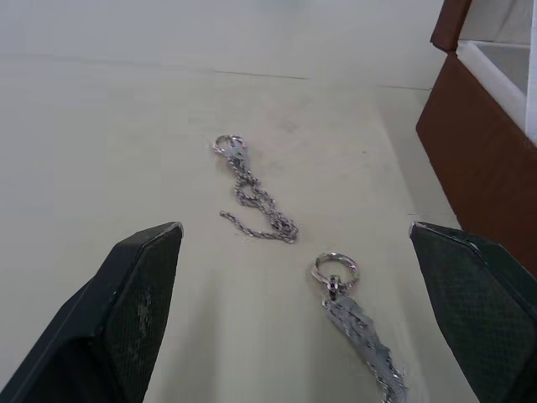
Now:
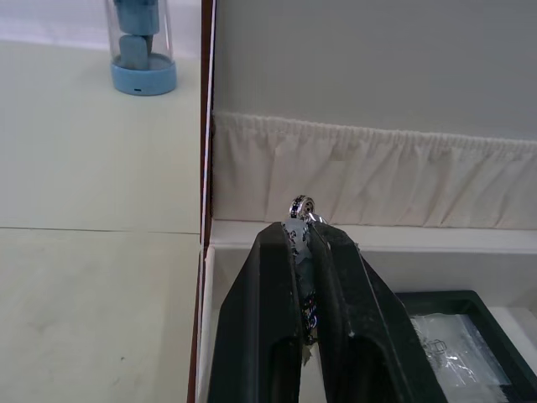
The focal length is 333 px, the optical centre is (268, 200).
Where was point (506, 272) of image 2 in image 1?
out of view
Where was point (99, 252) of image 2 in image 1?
[303, 87]
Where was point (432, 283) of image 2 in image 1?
out of view
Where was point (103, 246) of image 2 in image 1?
[304, 84]
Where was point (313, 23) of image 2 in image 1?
out of view
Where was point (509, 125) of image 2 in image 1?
out of view
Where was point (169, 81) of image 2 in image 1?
out of view
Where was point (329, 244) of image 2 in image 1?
on the gripper
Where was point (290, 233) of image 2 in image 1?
on the gripper
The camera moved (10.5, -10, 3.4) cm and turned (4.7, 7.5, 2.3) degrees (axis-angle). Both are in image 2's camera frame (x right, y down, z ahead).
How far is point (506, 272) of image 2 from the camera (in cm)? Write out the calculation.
In image 1: out of view, so can't triangulate
Depth ≈ 19.3 cm
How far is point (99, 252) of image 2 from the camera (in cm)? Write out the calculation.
In image 1: (303, 87)
Lens distortion: small
Corrected for the turn = (303, 87) rotated by (-4.7, -7.5, -2.3) degrees = (255, 117)
Shift in x = 255 − 99 = 156 px
Pixels from centre = 255 − 268 = -13 px
Depth = (focal length × move right − pixels from centre × move ahead) / shift = (333 × 10.5 − (-13) × 3.4) / 156 = (3496.5 − (-44.2)) / 156 = 3540.7 / 156 = 22.7 cm
